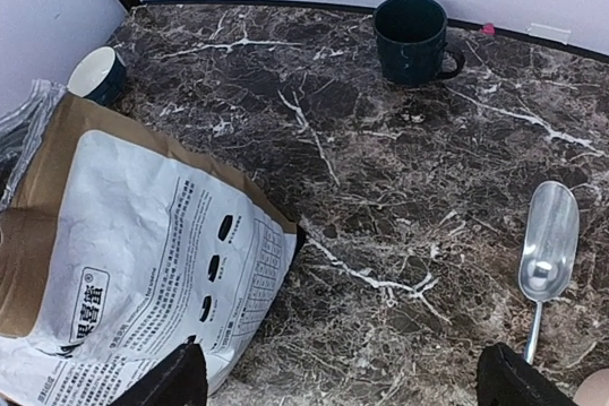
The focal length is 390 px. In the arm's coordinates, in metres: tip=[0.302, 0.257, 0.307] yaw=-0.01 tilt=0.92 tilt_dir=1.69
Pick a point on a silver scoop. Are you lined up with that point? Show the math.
Silver scoop: at (552, 221)
Going straight down, the gripper lands at: (391, 355)
Gap right in the image: about 0.162 m
Gap up in the image: about 0.110 m
Image right, in the arm's axes = (cos(yaw), sin(yaw)) = (cos(-0.01), sin(-0.01)) = (1.000, -0.010)
Image up, in the arm's axes = (-sin(yaw), cos(yaw)) = (0.010, 1.000)
Move = gap right * image right + gap up * image up = 0.162 * (1.000, -0.010) + 0.110 * (0.010, 1.000) = (0.163, 0.108) m
Goal = tip + move = (0.302, 0.257) + (0.163, 0.108) = (0.465, 0.365) m
Distance to move = sqrt(0.163^2 + 0.108^2) = 0.196 m
Lined up (within 0.02 m)? 0.196 >= 0.02, so no
